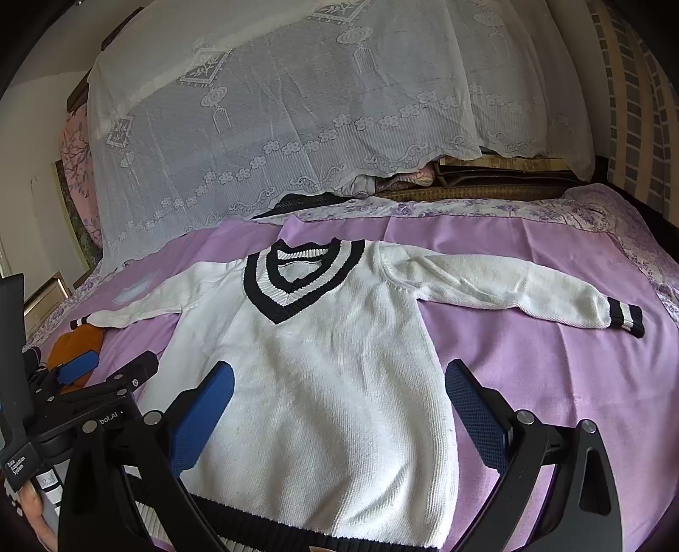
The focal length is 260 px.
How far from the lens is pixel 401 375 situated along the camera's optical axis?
20.6cm

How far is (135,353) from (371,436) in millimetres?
332

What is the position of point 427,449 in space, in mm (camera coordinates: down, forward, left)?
(109, 146, -59)

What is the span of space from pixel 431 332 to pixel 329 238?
31.5cm

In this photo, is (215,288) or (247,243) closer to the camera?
(215,288)

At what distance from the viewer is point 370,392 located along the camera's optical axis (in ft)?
0.67

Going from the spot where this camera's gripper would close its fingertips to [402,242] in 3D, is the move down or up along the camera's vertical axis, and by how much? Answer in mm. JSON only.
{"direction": "up", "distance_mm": 117}

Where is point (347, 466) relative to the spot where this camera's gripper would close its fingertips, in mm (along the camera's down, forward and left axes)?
(78, 12, -3)

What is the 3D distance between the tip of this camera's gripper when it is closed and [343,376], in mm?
103

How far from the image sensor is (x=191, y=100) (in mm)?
572

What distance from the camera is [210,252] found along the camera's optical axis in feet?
1.83

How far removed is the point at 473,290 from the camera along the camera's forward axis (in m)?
0.29

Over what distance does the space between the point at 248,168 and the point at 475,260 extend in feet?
2.24

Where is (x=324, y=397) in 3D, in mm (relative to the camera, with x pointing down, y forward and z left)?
(85, 192, 13)

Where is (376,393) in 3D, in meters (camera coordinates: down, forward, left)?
(0.087, 0.203, -0.029)

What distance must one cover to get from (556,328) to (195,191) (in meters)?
0.97

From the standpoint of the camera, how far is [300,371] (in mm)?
221

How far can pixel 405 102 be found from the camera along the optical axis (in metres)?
0.52

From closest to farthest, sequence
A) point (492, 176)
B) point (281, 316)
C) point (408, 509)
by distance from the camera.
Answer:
1. point (408, 509)
2. point (281, 316)
3. point (492, 176)

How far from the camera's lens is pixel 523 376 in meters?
0.17

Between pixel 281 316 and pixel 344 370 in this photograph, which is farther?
pixel 281 316

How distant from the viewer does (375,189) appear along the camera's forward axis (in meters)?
0.69

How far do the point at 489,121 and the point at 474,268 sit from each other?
47.9cm

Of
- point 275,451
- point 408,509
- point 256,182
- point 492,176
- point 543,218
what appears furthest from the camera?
point 256,182

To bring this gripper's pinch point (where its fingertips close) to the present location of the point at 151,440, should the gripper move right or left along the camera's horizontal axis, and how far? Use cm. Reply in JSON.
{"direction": "left", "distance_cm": 5.8}

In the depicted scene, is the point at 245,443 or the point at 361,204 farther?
the point at 361,204

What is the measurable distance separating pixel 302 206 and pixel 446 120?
481 mm
